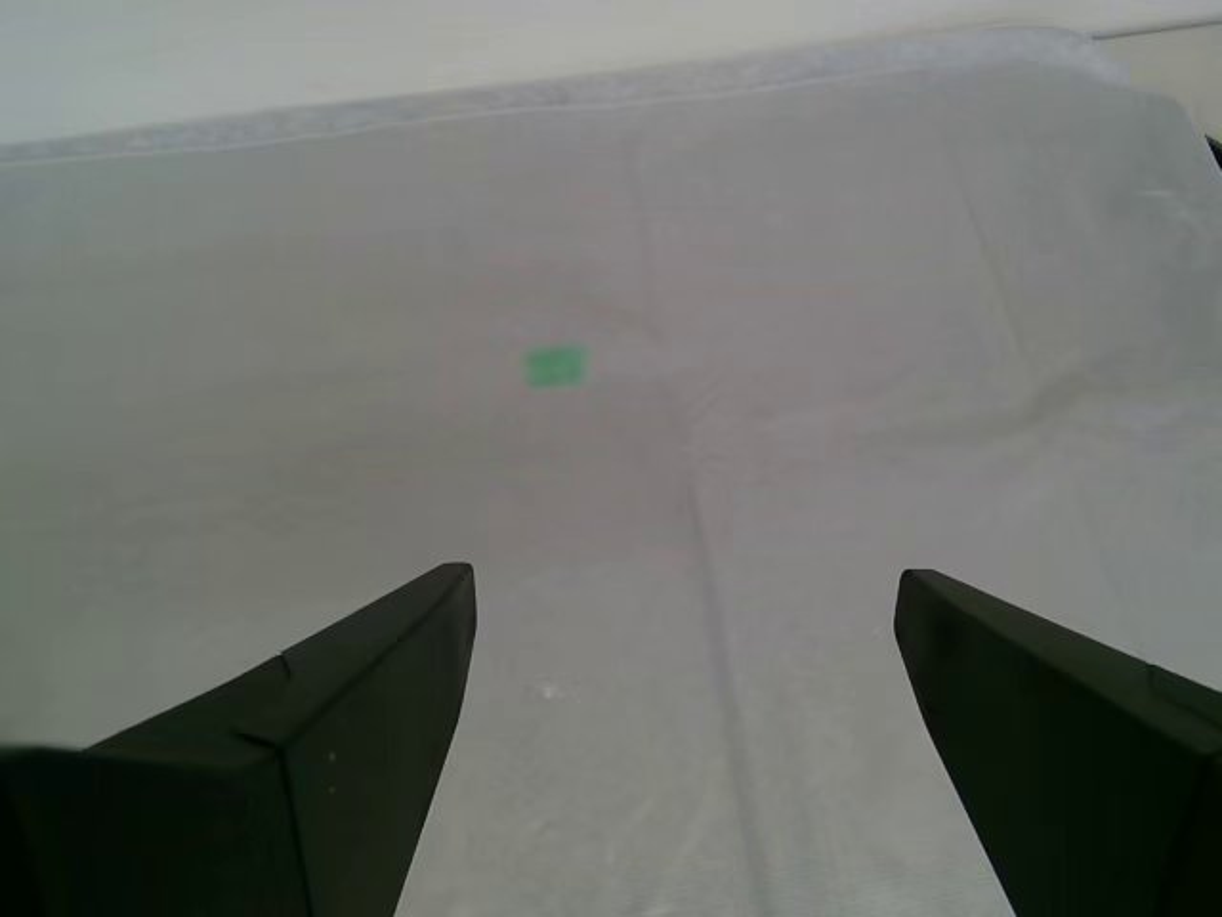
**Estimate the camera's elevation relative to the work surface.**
30.6 cm

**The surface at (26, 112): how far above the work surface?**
1.9 cm

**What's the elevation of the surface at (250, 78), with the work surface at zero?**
2.1 cm

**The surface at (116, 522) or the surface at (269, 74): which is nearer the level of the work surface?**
the surface at (116, 522)

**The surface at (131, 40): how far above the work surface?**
5.1 cm

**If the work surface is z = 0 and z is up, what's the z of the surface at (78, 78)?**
3.3 cm

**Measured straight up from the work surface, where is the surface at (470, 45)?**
2.4 cm

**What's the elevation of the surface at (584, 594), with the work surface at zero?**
0.0 cm

